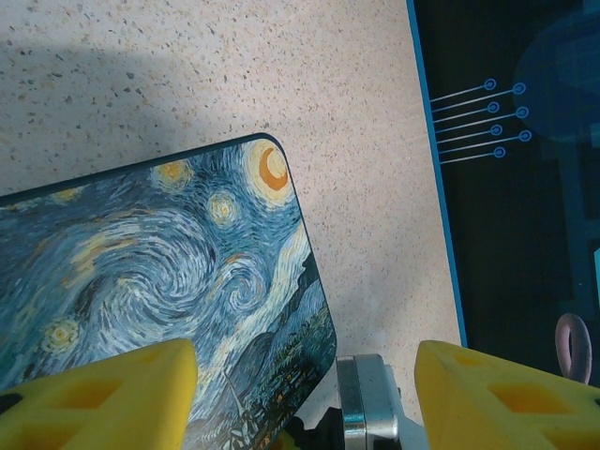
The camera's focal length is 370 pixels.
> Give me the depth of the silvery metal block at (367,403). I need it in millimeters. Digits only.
159
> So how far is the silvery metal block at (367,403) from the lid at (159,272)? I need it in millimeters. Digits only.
105
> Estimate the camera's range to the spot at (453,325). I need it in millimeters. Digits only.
615
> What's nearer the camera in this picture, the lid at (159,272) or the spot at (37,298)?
spot at (37,298)
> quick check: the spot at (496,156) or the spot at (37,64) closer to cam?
spot at (37,64)
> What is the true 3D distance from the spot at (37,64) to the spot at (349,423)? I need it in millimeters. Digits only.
211
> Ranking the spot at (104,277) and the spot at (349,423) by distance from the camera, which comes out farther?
spot at (349,423)
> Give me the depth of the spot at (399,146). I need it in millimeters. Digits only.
495
